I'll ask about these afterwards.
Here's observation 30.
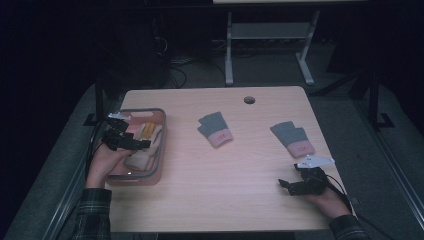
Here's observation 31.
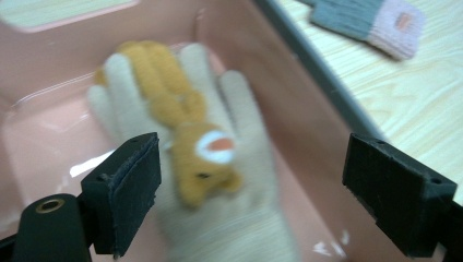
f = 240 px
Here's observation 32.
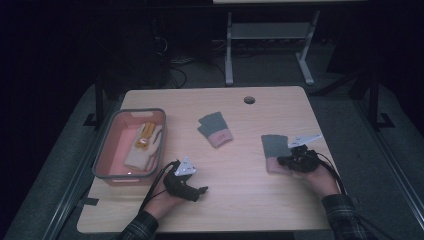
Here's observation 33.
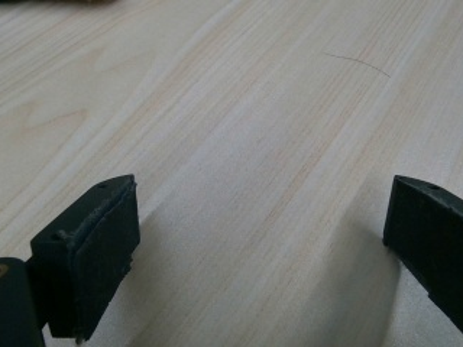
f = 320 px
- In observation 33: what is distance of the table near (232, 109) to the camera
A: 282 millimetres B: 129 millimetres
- B
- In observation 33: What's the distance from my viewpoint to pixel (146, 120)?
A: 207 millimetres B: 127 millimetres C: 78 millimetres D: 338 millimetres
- B
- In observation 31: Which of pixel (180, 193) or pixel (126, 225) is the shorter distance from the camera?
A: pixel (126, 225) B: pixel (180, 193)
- A
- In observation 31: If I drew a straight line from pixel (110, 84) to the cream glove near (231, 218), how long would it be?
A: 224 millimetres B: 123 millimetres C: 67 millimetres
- B
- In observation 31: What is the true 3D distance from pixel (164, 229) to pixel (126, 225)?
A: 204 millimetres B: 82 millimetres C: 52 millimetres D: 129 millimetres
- B
